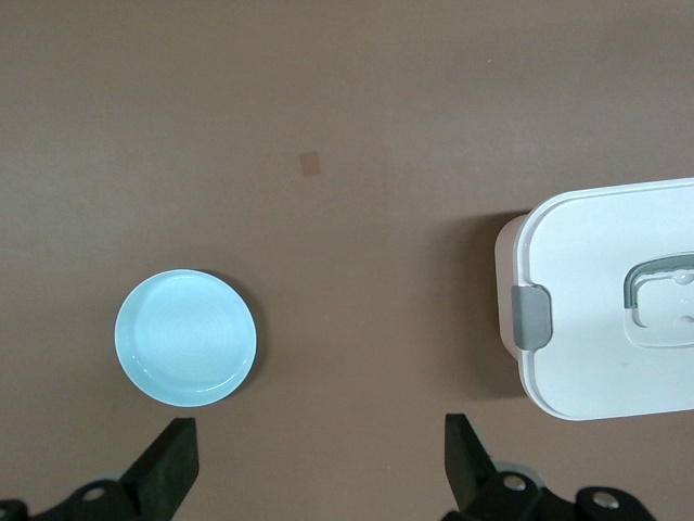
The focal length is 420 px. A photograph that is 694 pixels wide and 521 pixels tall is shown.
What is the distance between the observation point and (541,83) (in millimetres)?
537

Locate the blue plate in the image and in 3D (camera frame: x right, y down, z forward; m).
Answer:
(185, 338), at (-0.222, 0.098, 0.566)

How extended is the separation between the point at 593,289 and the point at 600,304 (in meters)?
0.017

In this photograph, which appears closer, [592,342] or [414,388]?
[592,342]

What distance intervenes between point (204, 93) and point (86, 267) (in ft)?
0.913

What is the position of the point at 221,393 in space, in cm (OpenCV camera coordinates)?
(-17.1, 17.1, 55.8)

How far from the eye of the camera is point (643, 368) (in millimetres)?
420

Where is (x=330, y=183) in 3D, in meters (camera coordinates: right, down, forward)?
(-0.026, -0.106, 0.548)

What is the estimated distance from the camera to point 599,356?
418mm

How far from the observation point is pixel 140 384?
56.1cm

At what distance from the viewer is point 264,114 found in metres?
0.538

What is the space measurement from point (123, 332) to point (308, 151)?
1.128 feet

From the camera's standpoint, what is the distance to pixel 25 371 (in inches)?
22.52

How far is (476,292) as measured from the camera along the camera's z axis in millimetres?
566

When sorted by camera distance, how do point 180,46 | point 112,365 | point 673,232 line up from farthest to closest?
point 112,365, point 180,46, point 673,232

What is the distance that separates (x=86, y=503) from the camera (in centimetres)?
9.9

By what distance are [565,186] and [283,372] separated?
0.452 m
